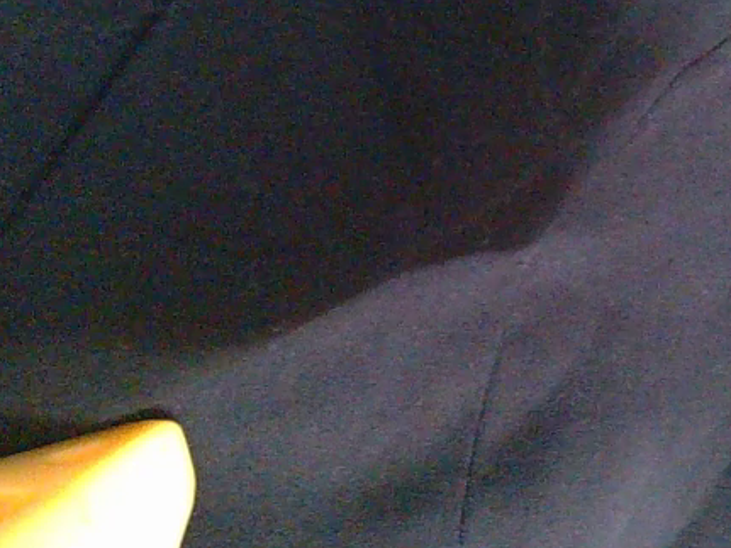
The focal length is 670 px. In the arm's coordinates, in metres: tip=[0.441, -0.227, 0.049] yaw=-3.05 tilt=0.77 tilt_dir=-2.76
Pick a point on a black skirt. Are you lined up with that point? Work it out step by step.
Black skirt: pixel (445, 224)
Spot straight below the gripper: (369, 389)
Gap right in the picture ≈ 0.014 m
Gap up in the picture ≈ 0.027 m
Picture right, in the arm's axes = (cos(yaw), sin(yaw)) = (cos(-3.05), sin(-3.05)) = (-0.996, -0.091)
Picture up, in the arm's axes = (-sin(yaw), cos(yaw)) = (0.091, -0.996)
Move = gap right × picture right + gap up × picture up = 0.014 × (-0.996, -0.091) + 0.027 × (0.091, -0.996) = (-0.011, -0.028) m
Goal = tip + move = (0.441, -0.227) + (-0.011, -0.028) = (0.430, -0.255) m
Length of the move = √((-0.011)² + (-0.028)²) = 0.030 m
Lined up (within 0.02 m)? 0.030 ≥ 0.02, so no
